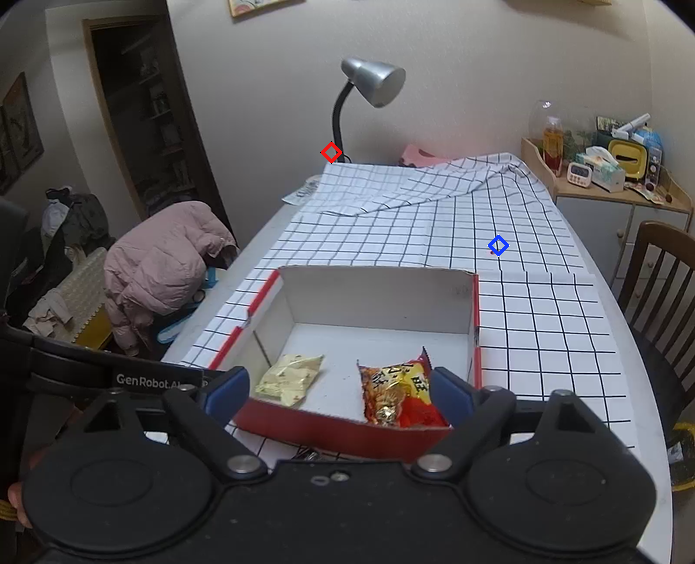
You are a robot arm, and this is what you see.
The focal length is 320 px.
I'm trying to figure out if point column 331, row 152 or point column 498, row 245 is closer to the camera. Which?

point column 498, row 245

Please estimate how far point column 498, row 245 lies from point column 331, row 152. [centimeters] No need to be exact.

77

